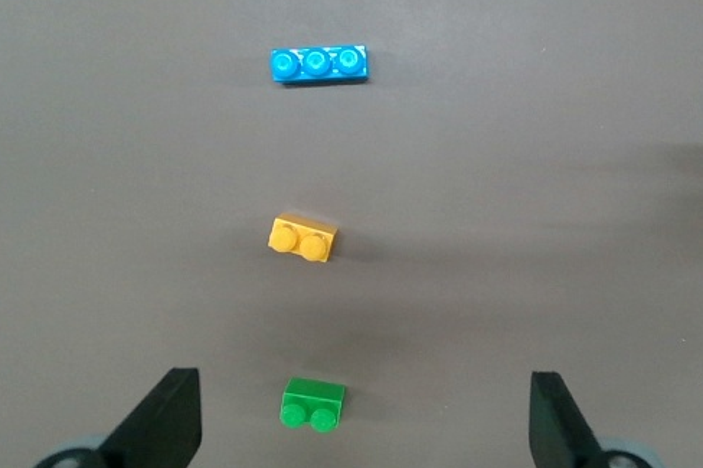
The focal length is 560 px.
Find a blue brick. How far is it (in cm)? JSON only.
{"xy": [320, 65], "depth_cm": 54.3}
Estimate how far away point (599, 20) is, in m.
0.591
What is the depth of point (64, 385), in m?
0.623
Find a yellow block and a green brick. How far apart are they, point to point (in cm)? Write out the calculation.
Yellow block: pixel (301, 238), depth ≈ 56.6 cm
Green brick: pixel (314, 403), depth ≈ 58.7 cm
Offset across the image ≈ 17.8 cm
Depth offset = 58.7 − 56.6 = 2.1 cm
Straight-line distance = √(offset across the image² + depth offset²) = √(17.8² + 2.1²) = 17.9 cm
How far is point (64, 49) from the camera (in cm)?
58.6
